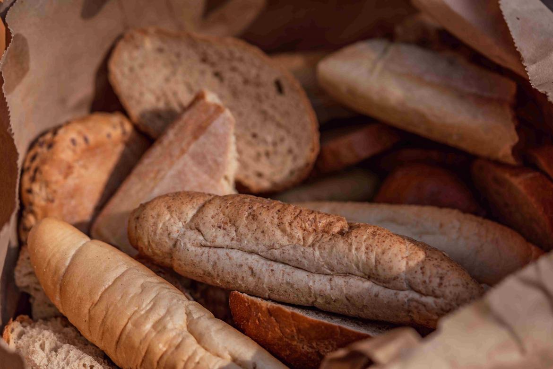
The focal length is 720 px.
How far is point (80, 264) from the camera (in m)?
0.344
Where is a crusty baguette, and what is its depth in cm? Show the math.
Location: (299, 258)
Opposite edges: (131, 219), (479, 294)
Apparent size = √((479 − 131)² + (294 − 219)²) = 356 px
Physical size ≈ 16.4 cm
Depth = focal length × physical size / apparent size = 720 × 16.4 / 356 = 33.2 cm
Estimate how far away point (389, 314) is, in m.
0.325
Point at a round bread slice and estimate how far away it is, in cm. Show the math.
Location: (237, 86)
Opposite edges: (116, 45), (317, 151)
Apparent size = √((317 − 116)² + (151 − 45)²) = 227 px
Physical size ≈ 14.3 cm
Depth = focal length × physical size / apparent size = 720 × 14.3 / 227 = 45.4 cm
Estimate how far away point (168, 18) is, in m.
0.464
